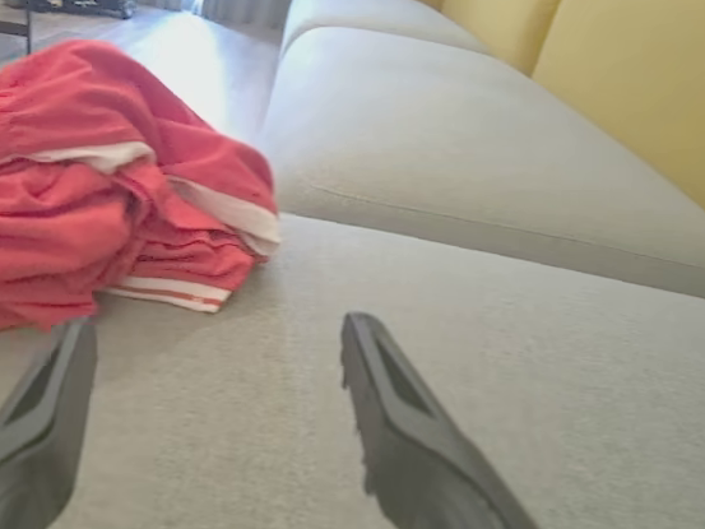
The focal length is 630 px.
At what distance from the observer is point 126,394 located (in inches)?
10.50

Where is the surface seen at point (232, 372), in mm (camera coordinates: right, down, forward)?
(-57, 53, 296)

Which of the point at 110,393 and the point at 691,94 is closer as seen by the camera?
the point at 110,393

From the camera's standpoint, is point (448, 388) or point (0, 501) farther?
point (448, 388)

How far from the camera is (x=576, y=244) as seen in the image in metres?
0.707

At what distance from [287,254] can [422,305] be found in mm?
93

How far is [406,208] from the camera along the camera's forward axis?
26.73 inches

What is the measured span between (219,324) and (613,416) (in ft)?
0.670

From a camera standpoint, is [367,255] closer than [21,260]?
No

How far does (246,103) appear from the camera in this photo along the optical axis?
218.9cm

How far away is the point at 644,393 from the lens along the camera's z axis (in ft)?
1.213

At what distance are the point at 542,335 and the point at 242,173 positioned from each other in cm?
20.2

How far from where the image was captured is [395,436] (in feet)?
0.270

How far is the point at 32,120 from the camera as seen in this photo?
0.849ft

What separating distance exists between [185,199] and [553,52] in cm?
144.9

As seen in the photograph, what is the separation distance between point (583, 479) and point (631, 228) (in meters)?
0.504

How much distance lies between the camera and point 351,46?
51.23 inches

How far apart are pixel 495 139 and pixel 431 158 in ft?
0.451

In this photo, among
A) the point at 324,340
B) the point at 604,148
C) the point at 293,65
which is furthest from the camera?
the point at 293,65

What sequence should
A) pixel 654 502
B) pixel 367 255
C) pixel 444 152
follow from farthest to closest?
pixel 444 152
pixel 367 255
pixel 654 502

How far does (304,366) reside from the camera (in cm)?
31.3

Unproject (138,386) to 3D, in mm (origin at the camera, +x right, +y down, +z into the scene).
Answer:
(-97, 56, 273)

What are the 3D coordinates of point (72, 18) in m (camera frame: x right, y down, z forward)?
(-1.319, -1.184, 2.784)
